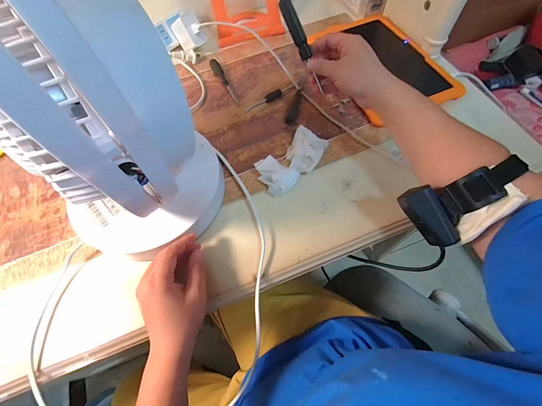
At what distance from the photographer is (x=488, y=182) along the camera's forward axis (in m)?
0.262

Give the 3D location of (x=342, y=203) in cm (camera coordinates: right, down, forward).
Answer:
(10.3, 0.0, 38.1)

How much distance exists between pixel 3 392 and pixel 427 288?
1214 mm

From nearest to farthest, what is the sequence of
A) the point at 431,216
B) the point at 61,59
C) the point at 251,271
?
the point at 61,59, the point at 431,216, the point at 251,271

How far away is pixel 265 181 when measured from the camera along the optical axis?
1.287ft

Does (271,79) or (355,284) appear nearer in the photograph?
(271,79)

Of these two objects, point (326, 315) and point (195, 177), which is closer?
point (195, 177)

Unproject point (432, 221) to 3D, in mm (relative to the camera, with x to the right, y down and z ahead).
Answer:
(175, 20, 286)

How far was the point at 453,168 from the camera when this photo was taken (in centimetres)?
28.0

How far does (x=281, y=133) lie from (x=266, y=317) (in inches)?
12.54

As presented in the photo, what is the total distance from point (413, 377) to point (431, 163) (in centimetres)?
21.3

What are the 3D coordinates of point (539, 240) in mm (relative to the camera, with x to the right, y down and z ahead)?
(222, 31, 218)

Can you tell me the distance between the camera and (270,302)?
479 mm

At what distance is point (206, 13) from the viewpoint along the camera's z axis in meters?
0.573

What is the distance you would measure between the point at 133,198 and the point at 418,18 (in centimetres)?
59.1

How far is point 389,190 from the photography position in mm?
381

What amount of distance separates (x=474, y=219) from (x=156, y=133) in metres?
0.317

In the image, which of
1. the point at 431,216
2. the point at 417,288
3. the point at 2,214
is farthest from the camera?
the point at 417,288

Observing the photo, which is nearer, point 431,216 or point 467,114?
point 431,216

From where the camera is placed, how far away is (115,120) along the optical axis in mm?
176

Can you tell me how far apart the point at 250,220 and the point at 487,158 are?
28.1 centimetres

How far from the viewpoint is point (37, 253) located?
14.47 inches

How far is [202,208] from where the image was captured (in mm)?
346
